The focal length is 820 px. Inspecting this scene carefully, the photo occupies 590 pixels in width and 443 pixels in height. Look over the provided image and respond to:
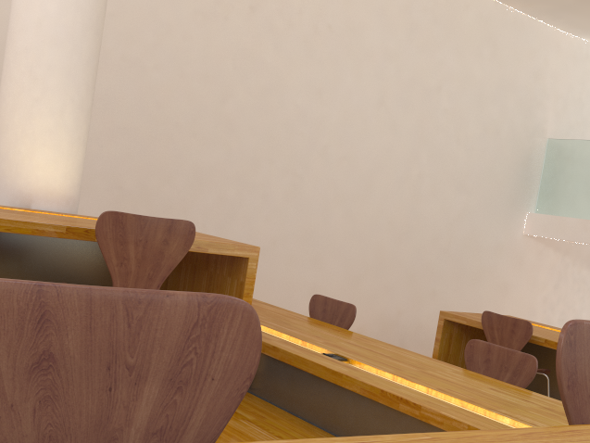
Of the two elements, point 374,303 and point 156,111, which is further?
point 374,303

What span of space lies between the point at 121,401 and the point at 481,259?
24.8 ft

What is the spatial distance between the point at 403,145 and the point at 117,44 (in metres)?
2.83

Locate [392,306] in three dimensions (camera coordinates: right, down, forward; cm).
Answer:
(88, 77, 750)

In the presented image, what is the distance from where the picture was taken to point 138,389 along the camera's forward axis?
87cm

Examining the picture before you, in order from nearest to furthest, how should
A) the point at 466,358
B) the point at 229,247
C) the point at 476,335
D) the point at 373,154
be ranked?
the point at 229,247 < the point at 466,358 < the point at 476,335 < the point at 373,154

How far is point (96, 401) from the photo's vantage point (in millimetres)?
846

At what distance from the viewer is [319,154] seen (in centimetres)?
679

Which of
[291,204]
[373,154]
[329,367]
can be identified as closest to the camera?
[329,367]

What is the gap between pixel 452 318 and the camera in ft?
18.7

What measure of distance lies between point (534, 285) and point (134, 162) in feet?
15.7

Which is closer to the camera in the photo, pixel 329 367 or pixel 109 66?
pixel 329 367

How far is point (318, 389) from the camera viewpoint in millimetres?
3087

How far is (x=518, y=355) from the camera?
3643 millimetres

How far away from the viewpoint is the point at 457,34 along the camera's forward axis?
24.9ft

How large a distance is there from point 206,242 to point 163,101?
9.35ft

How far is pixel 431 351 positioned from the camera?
7.88 m

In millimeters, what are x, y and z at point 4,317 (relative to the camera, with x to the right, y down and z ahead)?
(-282, 93, 779)

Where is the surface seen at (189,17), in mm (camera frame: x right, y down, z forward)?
(-763, -1471, 5933)

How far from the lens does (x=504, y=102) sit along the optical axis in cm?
808

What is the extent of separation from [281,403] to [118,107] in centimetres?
308

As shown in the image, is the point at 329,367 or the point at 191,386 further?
the point at 329,367

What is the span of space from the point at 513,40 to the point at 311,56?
2451 mm
